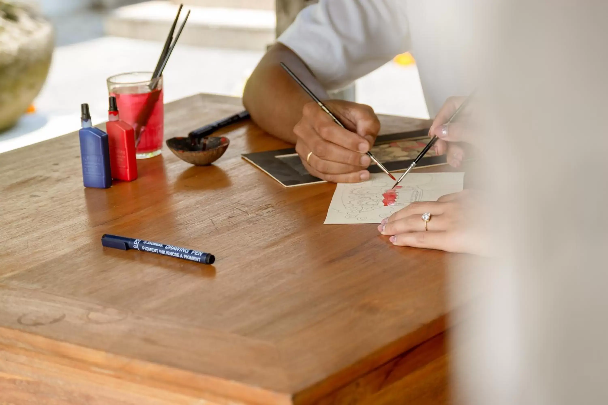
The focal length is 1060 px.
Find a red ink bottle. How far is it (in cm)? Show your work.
Pixel: (121, 145)
Opposite edges: (112, 96), (127, 181)
Span in pixels = √((127 − 112)² + (181 − 96)²) = 86 px
Physical span ≈ 11.6 cm
Distance from the camera = focal length × physical span / span in pixels = 1060 × 11.6 / 86 = 143.0 cm
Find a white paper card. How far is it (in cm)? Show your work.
Pixel: (373, 198)
Opposite edges: (327, 211), (463, 178)
Span in pixels = √((463 − 327)² + (211 − 178)²) = 140 px
Physical span ≈ 18.0 cm
Distance from the camera = focal length × physical span / span in pixels = 1060 × 18.0 / 140 = 136.3 cm
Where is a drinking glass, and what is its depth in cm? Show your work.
Pixel: (140, 109)
Opposite edges: (129, 73), (155, 155)
Span in pixels = √((155 − 129)² + (155 − 73)²) = 86 px
Physical span ≈ 12.4 cm
Distance from the camera = focal length × physical span / span in pixels = 1060 × 12.4 / 86 = 152.8 cm
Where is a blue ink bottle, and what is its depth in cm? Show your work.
Pixel: (94, 153)
Opposite edges: (85, 103), (100, 188)
Span in pixels = √((100 − 85)² + (188 − 103)²) = 86 px
Physical span ≈ 11.4 cm
Distance from the camera = focal length × physical span / span in pixels = 1060 × 11.4 / 86 = 140.5 cm
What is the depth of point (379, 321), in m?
1.061
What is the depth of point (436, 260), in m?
1.175
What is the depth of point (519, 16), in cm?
72.3
